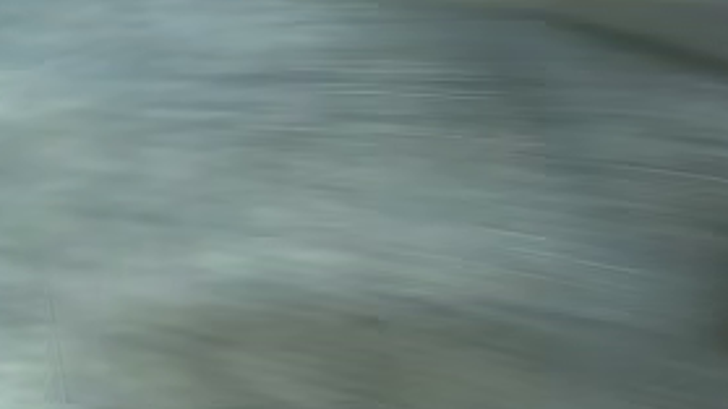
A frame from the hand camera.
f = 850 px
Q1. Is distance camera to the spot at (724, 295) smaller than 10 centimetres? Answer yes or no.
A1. no

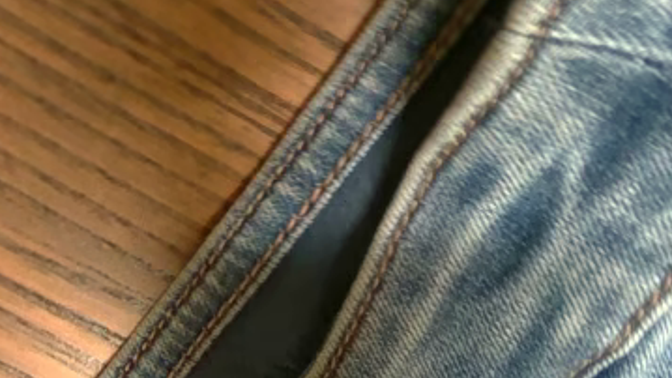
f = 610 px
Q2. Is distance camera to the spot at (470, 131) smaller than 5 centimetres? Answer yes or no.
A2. no

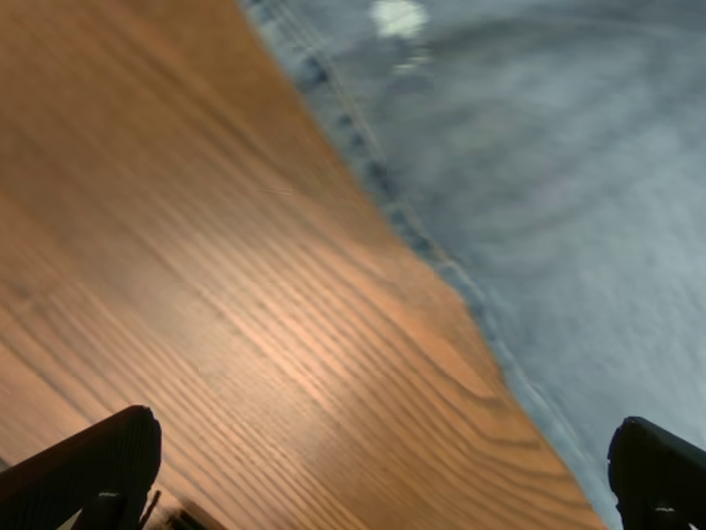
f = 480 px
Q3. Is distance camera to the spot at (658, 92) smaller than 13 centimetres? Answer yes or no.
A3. no

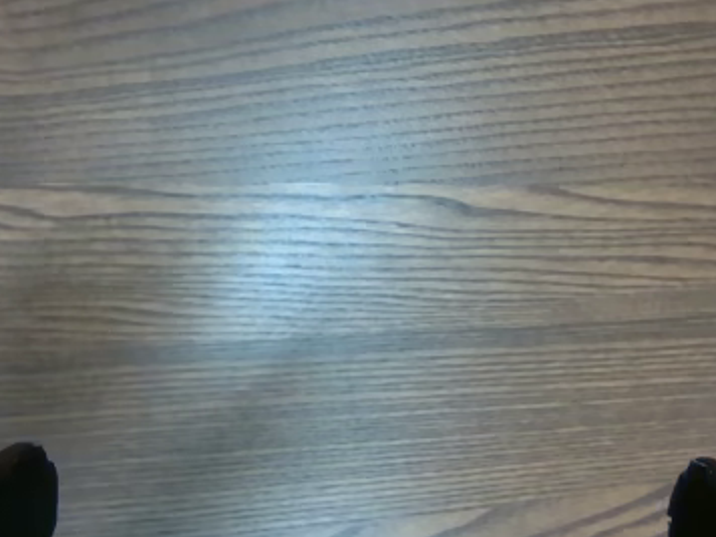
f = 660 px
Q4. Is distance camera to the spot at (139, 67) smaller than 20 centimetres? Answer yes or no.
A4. no

